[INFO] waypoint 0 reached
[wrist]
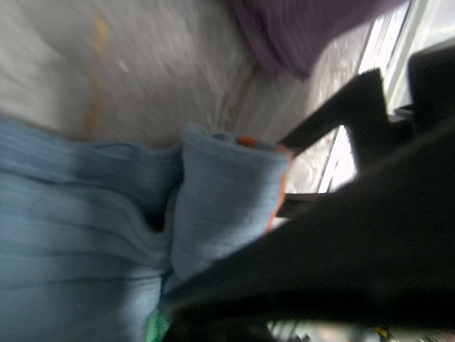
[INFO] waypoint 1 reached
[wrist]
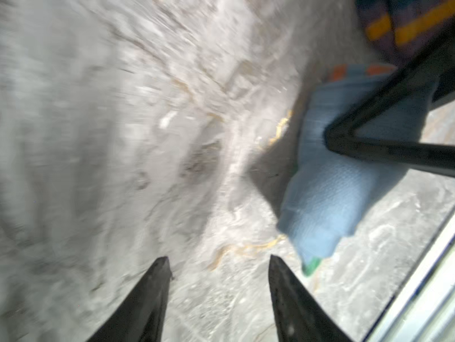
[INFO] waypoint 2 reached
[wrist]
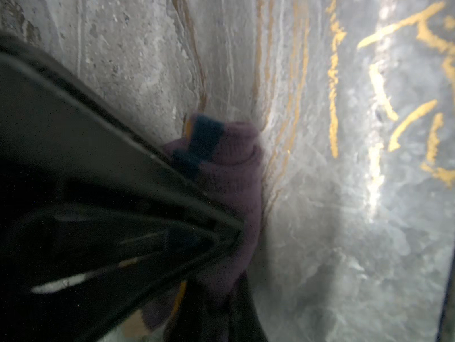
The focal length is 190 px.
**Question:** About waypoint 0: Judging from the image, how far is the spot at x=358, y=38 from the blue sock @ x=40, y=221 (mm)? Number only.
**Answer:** 177

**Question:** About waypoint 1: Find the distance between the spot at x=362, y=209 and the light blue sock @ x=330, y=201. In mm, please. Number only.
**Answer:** 18

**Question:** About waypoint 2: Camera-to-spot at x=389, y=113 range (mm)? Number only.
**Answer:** 64

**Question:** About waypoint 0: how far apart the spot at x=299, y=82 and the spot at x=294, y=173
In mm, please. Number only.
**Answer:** 54

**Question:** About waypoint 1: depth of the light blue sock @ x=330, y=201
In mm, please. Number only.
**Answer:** 109

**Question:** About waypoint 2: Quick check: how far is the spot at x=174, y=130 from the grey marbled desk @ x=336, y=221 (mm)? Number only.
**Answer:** 80

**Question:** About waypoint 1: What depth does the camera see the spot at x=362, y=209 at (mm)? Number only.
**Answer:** 109

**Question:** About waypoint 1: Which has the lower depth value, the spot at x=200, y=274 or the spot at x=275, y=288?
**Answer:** spot at x=275, y=288

